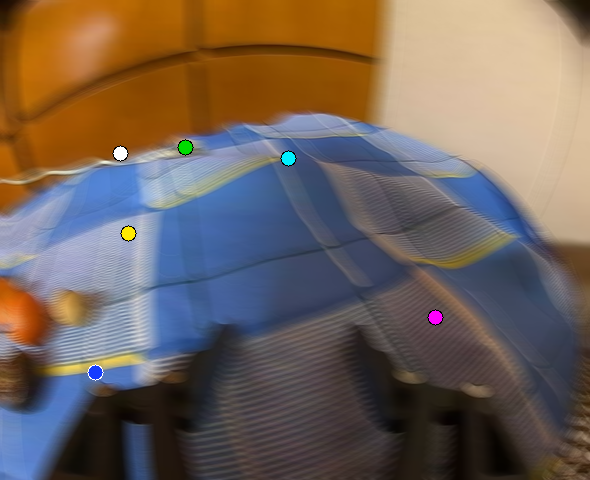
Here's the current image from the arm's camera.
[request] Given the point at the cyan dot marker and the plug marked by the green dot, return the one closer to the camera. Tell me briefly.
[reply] It looks like the point at the cyan dot marker is nearer.
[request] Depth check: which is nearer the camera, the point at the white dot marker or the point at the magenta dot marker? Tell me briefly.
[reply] the point at the magenta dot marker
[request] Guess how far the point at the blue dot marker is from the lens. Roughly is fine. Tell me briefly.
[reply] Close to 87 mm.
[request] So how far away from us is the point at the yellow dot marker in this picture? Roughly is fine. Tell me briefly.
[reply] The camera is 182 mm from the point at the yellow dot marker.
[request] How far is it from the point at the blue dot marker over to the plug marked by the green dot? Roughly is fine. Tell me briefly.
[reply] Estimated: 283 mm.
